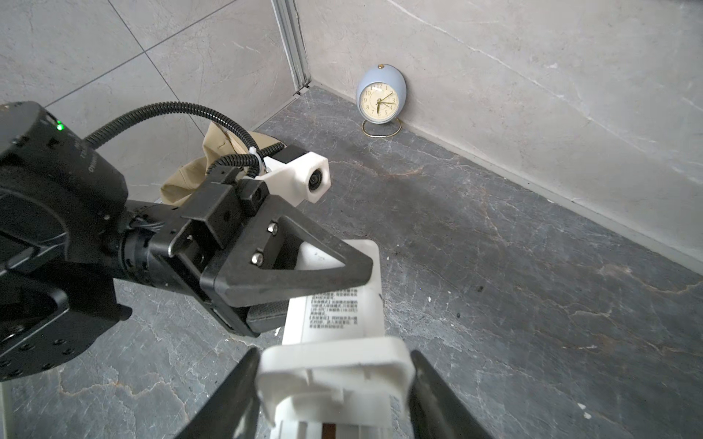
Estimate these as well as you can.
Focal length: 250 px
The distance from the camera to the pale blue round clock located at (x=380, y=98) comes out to 17 inches.
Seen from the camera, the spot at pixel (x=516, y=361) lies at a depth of 11 inches.
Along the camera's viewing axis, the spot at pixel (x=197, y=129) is 21 inches out.
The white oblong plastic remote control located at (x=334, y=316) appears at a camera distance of 5 inches.
